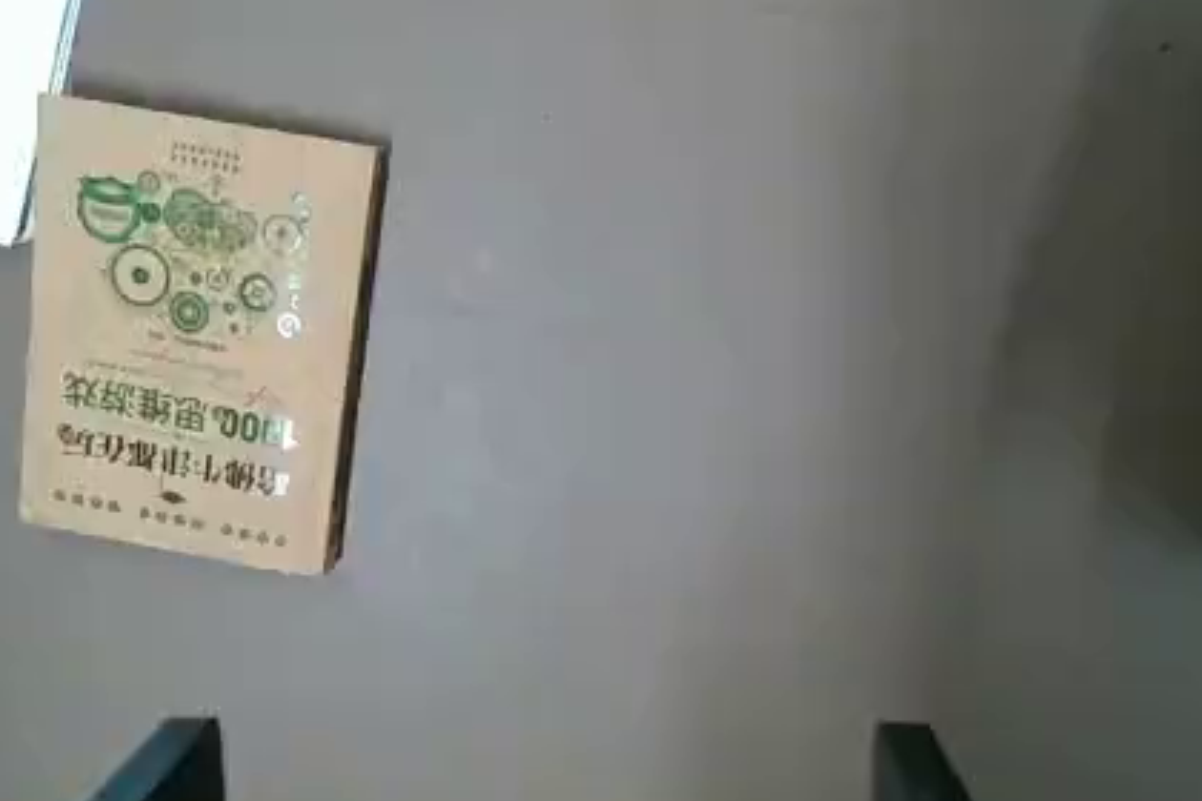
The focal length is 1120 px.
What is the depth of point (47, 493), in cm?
60.0
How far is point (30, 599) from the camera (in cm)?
62.4
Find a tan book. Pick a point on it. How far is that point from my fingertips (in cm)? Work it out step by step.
Where the fingertips would meet: at (555, 739), depth ≈ 15.6 cm
Tan book: at (204, 247), depth ≈ 55.9 cm
Ahead = object depth - fingertip depth = 55.9 - 15.6 = 40.3 cm
Right of the fingertips ≈ -19.8 cm
Down from the fingertips ≈ -11.7 cm
Straight-line distance = √(ahead² + right² + down²) = √(40.3² + (-19.8)² + (-11.7)²) = 46.4 cm
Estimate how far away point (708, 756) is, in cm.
61.8
